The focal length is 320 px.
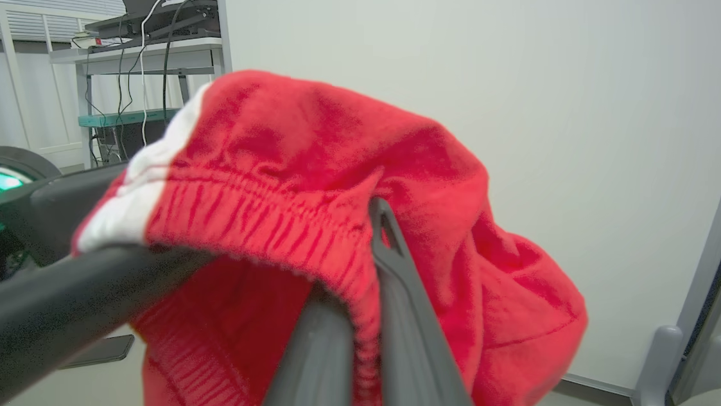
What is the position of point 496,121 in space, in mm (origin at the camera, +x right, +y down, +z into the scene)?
(241, -144, 546)

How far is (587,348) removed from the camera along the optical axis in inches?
23.62

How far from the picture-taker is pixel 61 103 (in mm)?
1707

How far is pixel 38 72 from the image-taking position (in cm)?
160.6

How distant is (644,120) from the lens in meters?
0.451

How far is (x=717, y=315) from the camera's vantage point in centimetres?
48.6

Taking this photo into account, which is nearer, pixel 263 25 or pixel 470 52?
pixel 470 52

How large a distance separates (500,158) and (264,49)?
564 millimetres

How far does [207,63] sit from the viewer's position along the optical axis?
0.988 m

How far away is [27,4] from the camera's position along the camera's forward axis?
5.120ft

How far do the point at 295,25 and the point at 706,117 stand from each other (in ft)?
2.406

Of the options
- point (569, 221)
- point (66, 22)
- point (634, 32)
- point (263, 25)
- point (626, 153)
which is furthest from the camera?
point (66, 22)

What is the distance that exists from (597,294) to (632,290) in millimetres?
55

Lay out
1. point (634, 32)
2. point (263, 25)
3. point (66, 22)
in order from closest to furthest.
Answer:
point (634, 32) < point (263, 25) < point (66, 22)

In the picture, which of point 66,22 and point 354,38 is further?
point 66,22

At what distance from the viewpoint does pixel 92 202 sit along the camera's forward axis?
9.8 cm

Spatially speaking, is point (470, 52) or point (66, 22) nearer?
point (470, 52)

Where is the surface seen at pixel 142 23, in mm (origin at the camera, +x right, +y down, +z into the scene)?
(-685, -562, 959)

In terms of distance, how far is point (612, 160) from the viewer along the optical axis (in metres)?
0.487

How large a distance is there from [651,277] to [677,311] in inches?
3.15

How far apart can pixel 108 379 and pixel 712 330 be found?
1.242 metres

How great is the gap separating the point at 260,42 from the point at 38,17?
5.878 ft

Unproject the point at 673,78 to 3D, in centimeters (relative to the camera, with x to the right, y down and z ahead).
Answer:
(45.7, -18.1, 41.9)
